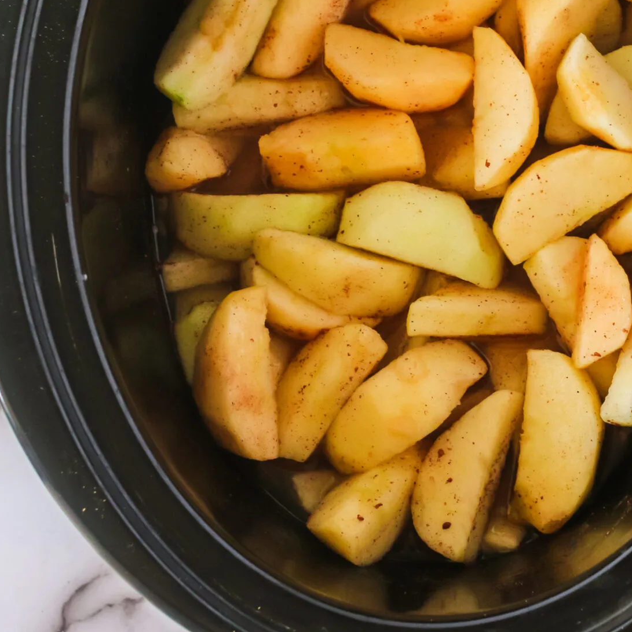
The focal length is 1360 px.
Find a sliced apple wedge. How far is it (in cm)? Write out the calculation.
Location: (237, 376)
Endpoints: (232, 292), (245, 458)
Span in the image = √((245 - 232)² + (458 - 292)²) = 167 px
Actual span ≈ 6.0 cm
Depth = focal length · actual span / span in the image = 1360 · 6.0 / 167 = 48.9 cm
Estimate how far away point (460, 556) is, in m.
0.49
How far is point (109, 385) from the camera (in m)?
0.45
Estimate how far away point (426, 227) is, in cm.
49.5
